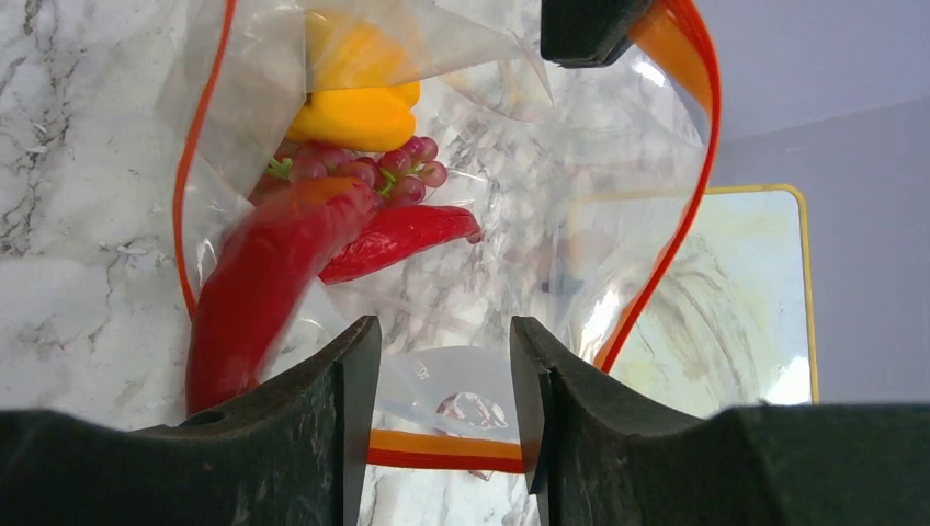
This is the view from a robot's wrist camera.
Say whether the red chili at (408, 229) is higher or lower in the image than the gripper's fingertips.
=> Higher.
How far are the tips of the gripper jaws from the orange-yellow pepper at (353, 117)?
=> 14 centimetres.
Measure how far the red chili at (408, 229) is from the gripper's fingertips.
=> 10 centimetres.
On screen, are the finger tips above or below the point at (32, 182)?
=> Below.
